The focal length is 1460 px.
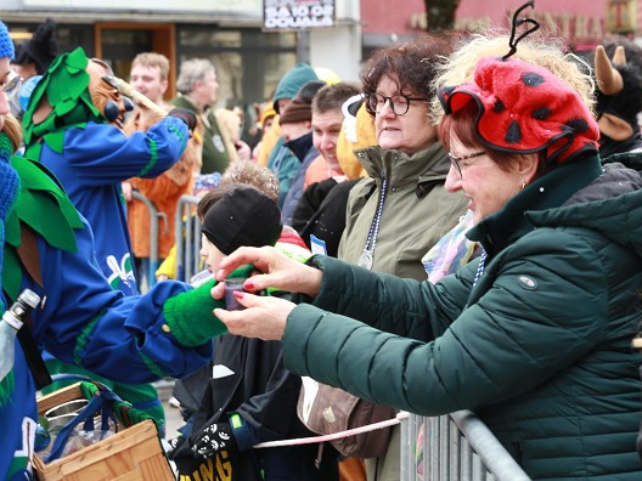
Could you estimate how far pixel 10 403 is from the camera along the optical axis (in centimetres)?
323

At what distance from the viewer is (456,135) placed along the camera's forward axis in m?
3.10

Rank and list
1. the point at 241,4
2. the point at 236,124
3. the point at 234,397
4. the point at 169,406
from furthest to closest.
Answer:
the point at 241,4 > the point at 236,124 > the point at 169,406 > the point at 234,397

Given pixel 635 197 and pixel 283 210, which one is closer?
pixel 635 197

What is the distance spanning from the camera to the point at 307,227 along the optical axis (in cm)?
531

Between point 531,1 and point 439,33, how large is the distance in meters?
1.25

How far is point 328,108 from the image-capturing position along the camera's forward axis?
662 centimetres

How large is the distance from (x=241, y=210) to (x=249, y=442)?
41.0 inches

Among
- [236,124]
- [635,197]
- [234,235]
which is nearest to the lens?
[635,197]

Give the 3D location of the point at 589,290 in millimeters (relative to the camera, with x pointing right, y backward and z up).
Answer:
(506, -2782, -96)

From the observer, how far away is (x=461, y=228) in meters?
4.09

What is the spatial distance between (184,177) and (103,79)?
3.33 metres

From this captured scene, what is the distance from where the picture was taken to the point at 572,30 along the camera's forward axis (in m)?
34.0

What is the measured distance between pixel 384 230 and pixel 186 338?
1.15m

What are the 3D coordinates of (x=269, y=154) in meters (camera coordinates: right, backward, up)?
(-0.34, -9.53, 0.56)

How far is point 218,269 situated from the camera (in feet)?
11.2

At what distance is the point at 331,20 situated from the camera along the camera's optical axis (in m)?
11.6

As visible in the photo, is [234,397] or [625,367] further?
[234,397]

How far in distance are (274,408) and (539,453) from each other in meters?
1.61

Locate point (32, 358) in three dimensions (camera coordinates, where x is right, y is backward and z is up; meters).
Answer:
(-0.67, -3.35, -0.28)

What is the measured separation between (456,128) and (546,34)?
0.72 metres

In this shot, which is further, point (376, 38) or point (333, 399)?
point (376, 38)

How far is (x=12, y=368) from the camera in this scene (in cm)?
320
